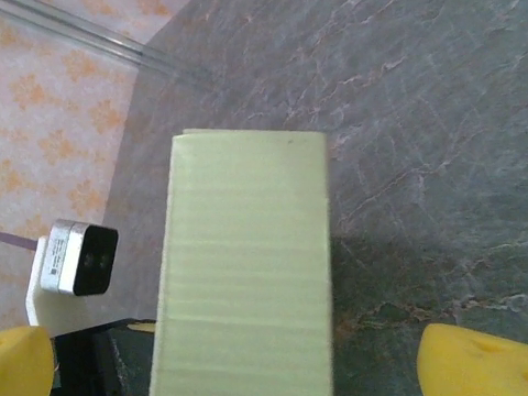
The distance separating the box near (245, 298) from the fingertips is 11 millimetres.
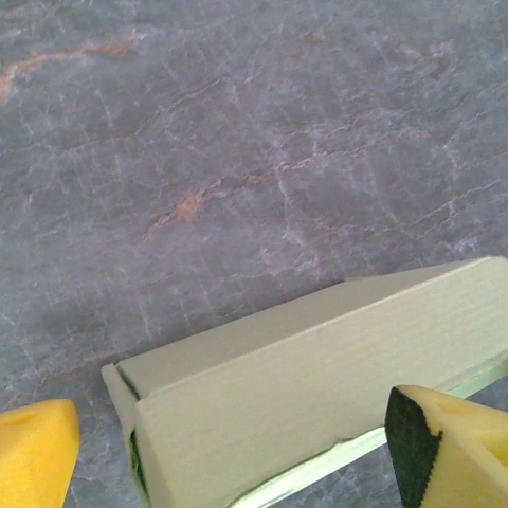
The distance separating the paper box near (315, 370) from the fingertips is 44 millimetres.
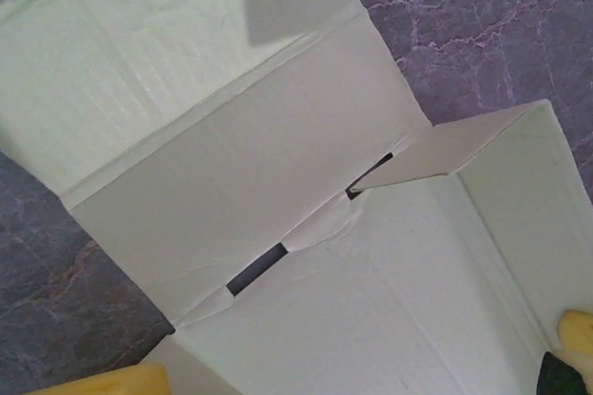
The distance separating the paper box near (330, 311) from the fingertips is 47 millimetres.
